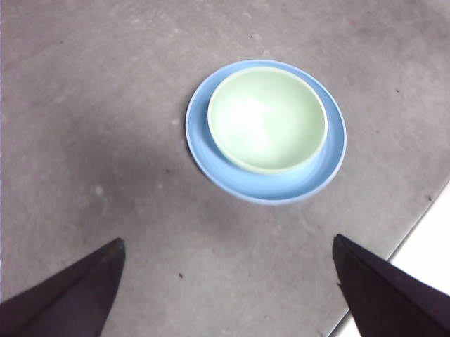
From the jaws, the green bowl at (268, 118) is off to the right as seen in the photo.
In the image, the sideways direction toward the blue plate at (330, 165) for the gripper is right.
